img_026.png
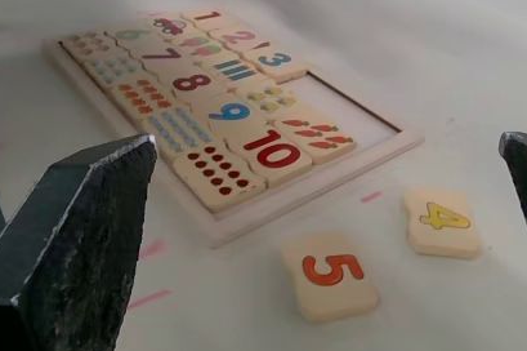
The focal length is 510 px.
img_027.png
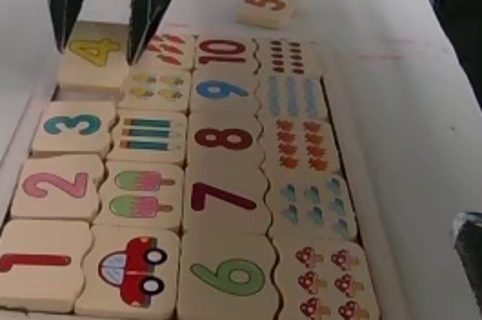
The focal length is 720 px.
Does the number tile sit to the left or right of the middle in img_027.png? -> left
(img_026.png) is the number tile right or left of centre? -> right
